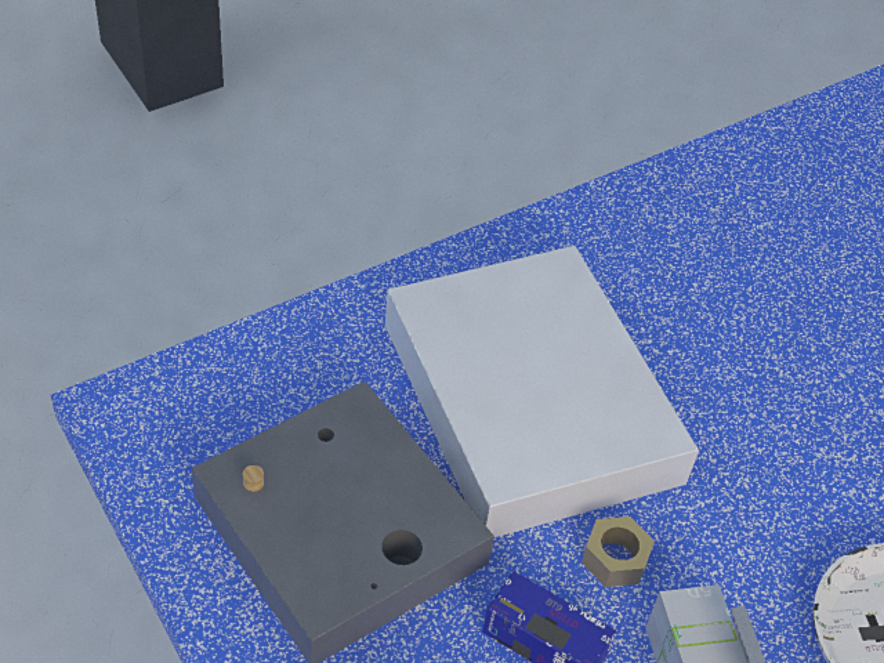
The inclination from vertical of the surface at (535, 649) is 0°.
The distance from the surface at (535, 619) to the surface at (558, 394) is 16.7 centimetres.
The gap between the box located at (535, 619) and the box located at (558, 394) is 4.2 centimetres.
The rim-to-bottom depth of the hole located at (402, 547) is 3.1 centimetres.
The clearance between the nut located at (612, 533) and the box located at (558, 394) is 1.8 centimetres.
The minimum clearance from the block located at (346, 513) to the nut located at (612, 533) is 6.0 centimetres.
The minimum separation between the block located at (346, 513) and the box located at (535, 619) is 2.5 centimetres.
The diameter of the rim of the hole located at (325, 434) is 1.1 centimetres.
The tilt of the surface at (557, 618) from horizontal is 0°.
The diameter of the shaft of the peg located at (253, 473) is 1.3 centimetres.
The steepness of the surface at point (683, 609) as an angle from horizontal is 0°.
